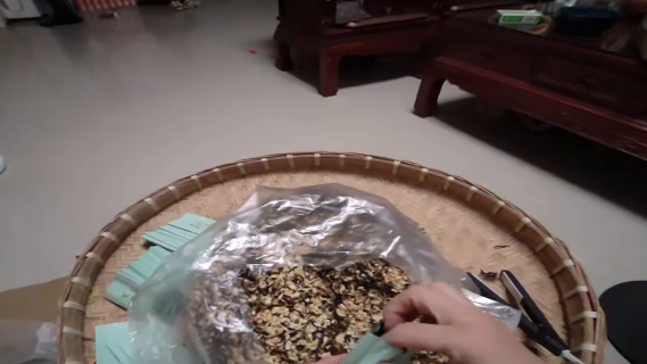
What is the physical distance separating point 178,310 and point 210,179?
16.60 inches

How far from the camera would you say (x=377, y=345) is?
0.218m

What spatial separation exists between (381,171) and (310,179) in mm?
145

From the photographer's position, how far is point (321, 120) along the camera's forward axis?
1998 millimetres

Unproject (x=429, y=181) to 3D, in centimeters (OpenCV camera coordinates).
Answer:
(19.6, 0.4, 68.7)

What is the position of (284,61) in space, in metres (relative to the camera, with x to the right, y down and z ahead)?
(-0.270, -1.030, 2.513)

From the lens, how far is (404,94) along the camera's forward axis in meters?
2.110

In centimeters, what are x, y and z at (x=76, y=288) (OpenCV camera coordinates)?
(-33.8, 19.3, 43.8)

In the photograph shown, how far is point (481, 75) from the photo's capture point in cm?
151.4

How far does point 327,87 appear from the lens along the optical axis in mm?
2089

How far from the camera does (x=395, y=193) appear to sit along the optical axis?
2.327ft

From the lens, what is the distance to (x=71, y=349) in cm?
35.9

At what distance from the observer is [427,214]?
2.179 ft

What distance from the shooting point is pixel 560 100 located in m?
1.393
